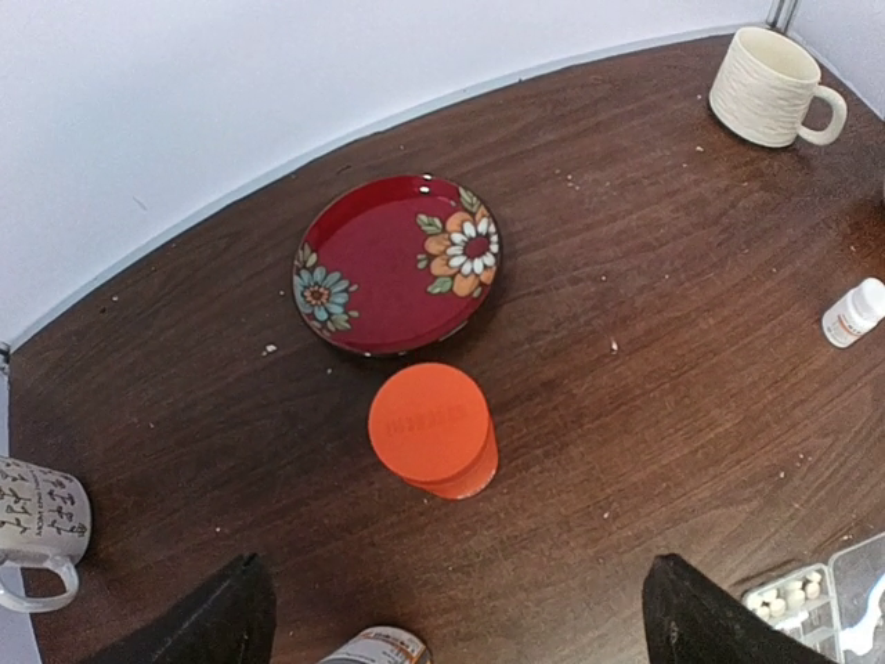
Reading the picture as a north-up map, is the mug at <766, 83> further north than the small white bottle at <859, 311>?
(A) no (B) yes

(B) yes

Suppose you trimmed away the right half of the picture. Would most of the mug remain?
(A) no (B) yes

(A) no

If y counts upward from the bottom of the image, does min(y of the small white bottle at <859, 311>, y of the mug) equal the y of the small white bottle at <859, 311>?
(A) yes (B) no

(A) yes

